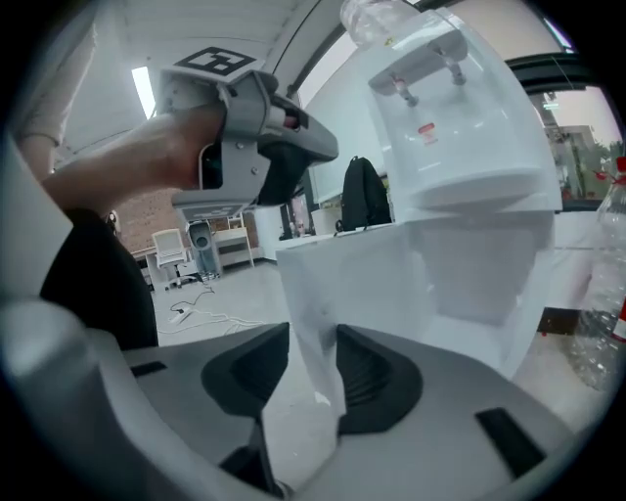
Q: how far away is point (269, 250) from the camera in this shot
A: 255cm, roughly.
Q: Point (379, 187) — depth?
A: Estimated at 82cm.
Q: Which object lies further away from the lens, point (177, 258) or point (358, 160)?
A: Point (177, 258) is farther.
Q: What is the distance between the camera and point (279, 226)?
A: I'd say 243cm.
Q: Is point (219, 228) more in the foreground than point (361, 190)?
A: nope
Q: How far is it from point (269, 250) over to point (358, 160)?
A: Around 209cm, point to point.
